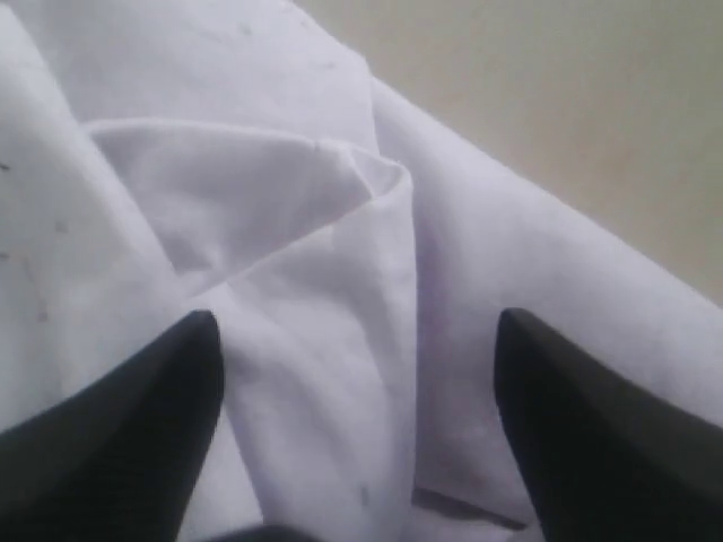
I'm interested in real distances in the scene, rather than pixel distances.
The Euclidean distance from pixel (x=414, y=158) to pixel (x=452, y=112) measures 0.025 m.
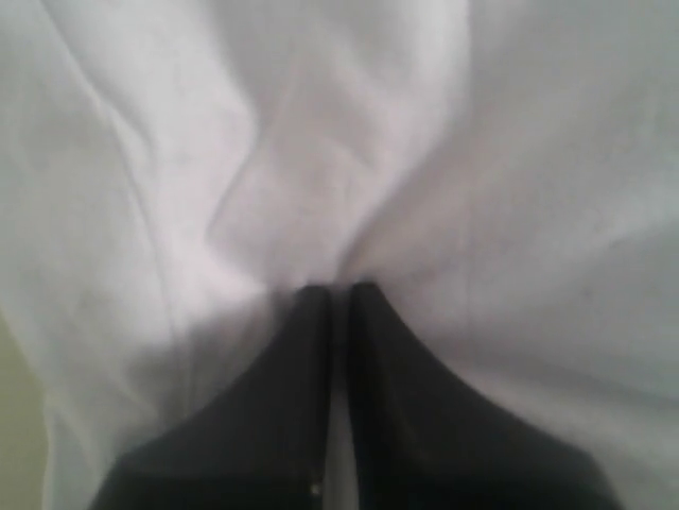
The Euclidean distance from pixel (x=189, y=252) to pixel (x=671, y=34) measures 0.119 m.
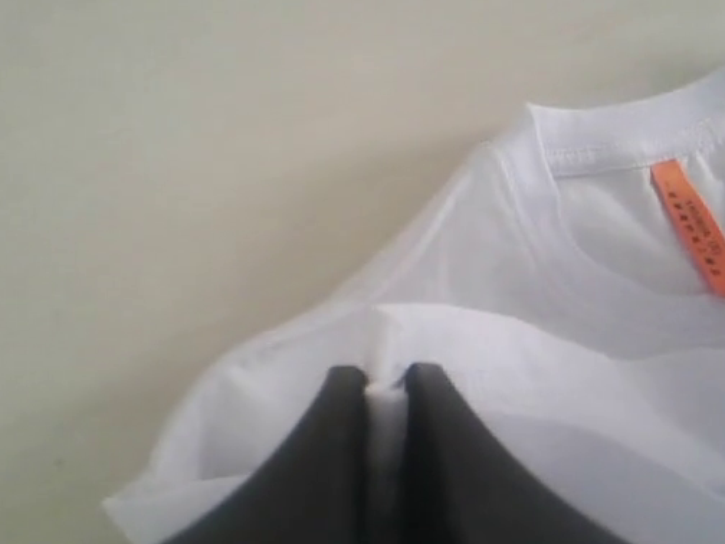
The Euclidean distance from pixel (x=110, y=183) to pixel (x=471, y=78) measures 0.132 m.
